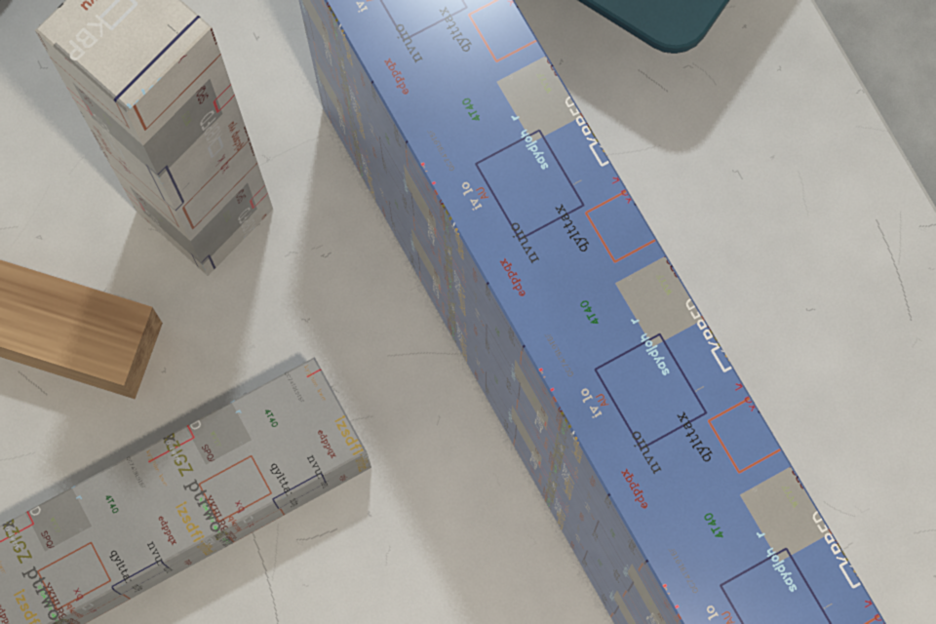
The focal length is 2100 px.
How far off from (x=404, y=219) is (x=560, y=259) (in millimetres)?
145

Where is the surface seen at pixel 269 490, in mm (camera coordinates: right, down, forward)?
(-78, 71, 827)

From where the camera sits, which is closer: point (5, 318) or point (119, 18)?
point (119, 18)

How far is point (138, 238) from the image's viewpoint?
2.927 feet

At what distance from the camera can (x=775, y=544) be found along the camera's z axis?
2.203ft

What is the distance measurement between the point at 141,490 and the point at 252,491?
0.043 metres

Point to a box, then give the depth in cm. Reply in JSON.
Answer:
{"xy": [163, 118], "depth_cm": 71.5}

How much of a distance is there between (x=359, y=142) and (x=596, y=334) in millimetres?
189

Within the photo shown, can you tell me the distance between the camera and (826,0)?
6.057 ft

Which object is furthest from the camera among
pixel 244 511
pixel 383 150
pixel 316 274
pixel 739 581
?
pixel 316 274

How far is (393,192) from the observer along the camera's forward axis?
814mm

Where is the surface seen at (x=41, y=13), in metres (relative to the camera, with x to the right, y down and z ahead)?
(-0.186, -0.130, 0.917)

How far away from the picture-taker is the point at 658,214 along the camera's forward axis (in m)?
0.893

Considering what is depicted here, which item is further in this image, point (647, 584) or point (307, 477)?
point (307, 477)

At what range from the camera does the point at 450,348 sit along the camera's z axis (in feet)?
2.886

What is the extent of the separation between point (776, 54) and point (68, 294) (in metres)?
0.319

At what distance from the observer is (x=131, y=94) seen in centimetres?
68.5

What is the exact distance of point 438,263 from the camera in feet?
2.604
